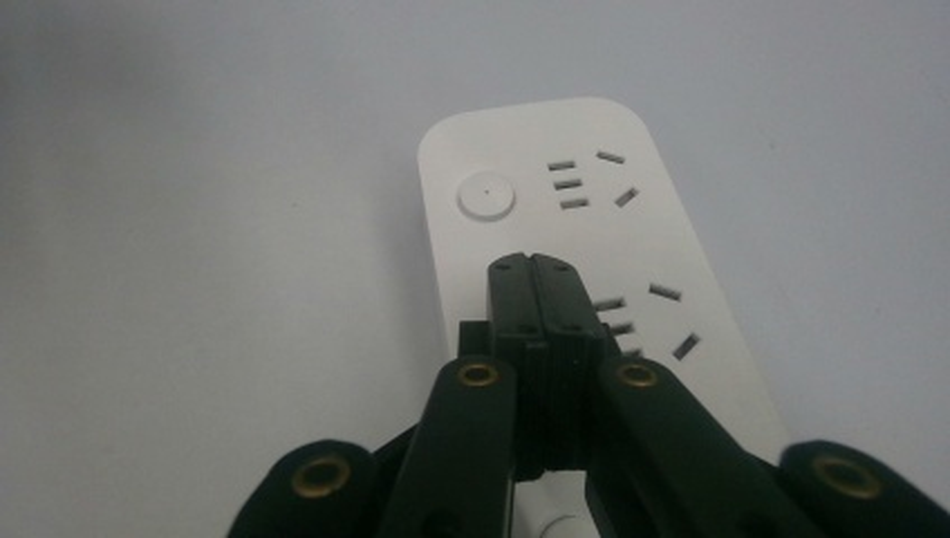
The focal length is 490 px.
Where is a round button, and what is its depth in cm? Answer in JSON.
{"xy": [487, 191], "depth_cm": 12.9}
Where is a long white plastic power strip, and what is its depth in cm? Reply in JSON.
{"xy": [545, 178], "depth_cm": 13.3}
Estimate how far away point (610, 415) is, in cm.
6.4
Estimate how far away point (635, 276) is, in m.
0.120
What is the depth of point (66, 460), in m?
0.127
